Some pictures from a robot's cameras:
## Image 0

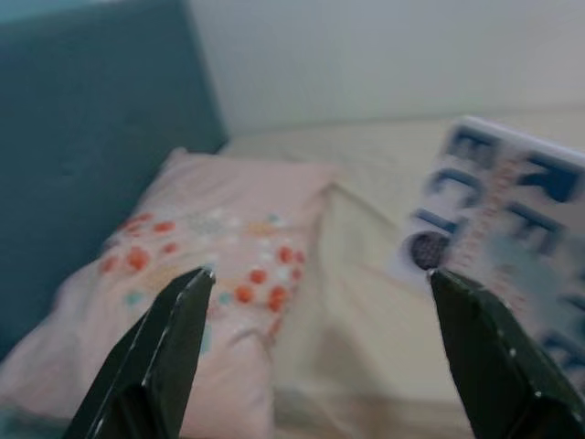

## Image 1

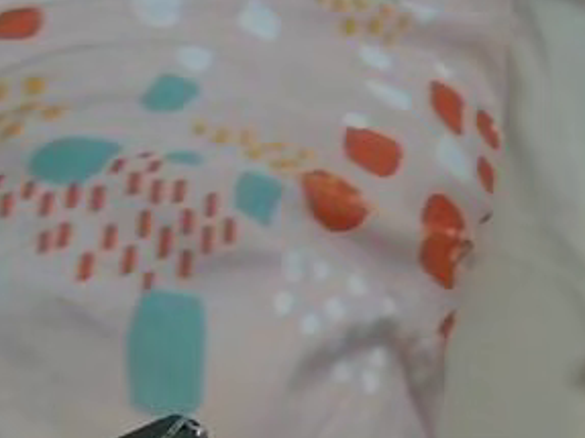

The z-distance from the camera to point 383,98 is 15 in.
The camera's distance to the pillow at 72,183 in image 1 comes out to 11 in.
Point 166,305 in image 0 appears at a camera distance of 3 in.
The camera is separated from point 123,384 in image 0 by 3 in.
